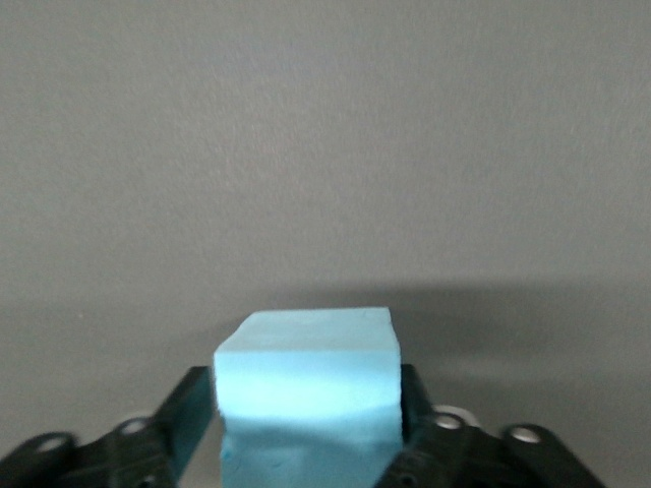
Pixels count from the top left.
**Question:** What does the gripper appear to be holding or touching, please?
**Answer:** A light blue, foam-like block.

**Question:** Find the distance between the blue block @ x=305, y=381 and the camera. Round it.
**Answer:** about 0.12 metres

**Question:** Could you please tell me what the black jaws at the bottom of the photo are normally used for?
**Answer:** Gripping and holding objects.

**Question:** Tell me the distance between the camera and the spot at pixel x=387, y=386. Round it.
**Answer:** about 0.12 metres

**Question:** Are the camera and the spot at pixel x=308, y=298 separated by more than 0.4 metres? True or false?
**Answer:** false

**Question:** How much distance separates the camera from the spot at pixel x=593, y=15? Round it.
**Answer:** about 0.17 metres

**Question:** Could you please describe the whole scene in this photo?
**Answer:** A light blue, foam-like block sits between the two black fingers of a gripper at the bottom of the view. Behind it is a plain grey surface with a soft, darker shadow across its lower part. Nothing else is in view.

